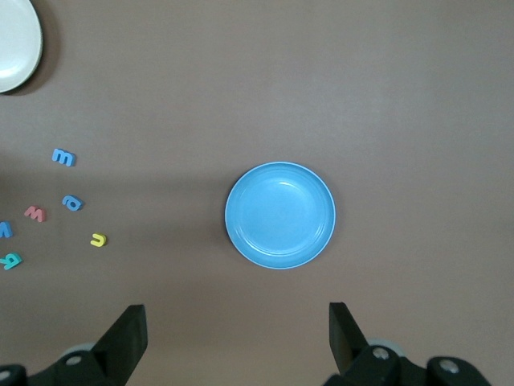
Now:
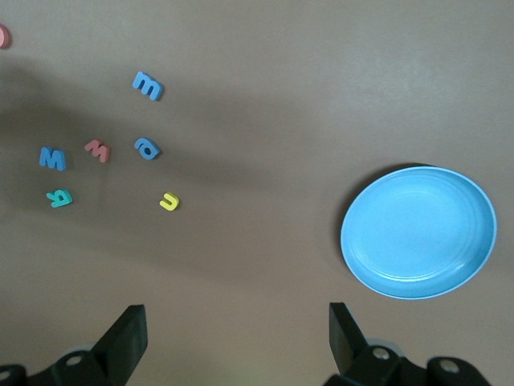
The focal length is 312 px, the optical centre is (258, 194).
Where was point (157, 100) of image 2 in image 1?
[72, 165]
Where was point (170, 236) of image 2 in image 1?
[105, 268]
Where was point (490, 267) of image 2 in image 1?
[346, 226]
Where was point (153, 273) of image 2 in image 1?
[99, 305]
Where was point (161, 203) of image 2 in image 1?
[91, 242]
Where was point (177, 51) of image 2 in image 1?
[79, 128]
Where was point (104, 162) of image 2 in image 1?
[42, 221]
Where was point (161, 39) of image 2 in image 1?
[67, 123]
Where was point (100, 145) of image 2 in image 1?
[36, 209]
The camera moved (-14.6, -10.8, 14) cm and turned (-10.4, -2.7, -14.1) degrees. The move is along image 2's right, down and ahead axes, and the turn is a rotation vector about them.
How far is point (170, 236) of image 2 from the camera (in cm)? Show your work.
In image 1: (105, 268)
Lens distortion: small
Without the rotation = (105, 268) rotated by (10.4, 2.7, 14.1) degrees = (119, 174)
Shift in y = 174 - 236 = -62 px
Pixels from centre = 174 - 194 = -20 px
Depth = (focal length × move down - pixels from centre × move ahead) / shift = (312 × (-10.8) - (-20) × 14) / (-62) = (-3369.6 - (-280)) / (-62) = -3089.6 / (-62) = 49.8 cm
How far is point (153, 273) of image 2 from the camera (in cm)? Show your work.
In image 1: (99, 305)
Lens distortion: small
Without the rotation = (99, 305) rotated by (10.4, 2.7, 14.1) degrees = (108, 206)
Shift in y = 206 - 273 = -67 px
Pixels from centre = 206 - 194 = 12 px
Depth = (focal length × move down - pixels from centre × move ahead) / shift = (312 × (-10.8) - 12 × 14) / (-67) = (-3369.6 - 168) / (-67) = -3537.6 / (-67) = 52.8 cm
